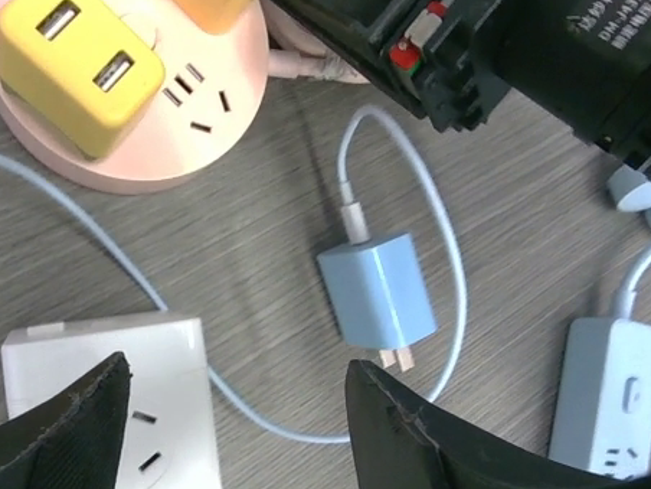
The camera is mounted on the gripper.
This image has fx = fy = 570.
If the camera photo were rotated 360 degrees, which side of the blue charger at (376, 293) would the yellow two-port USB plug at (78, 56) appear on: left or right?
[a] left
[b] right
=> a
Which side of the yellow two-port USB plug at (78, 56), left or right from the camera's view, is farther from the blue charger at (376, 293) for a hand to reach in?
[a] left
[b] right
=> a
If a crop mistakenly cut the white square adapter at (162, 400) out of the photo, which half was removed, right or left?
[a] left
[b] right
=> a
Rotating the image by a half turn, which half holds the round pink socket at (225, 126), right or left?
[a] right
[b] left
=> a
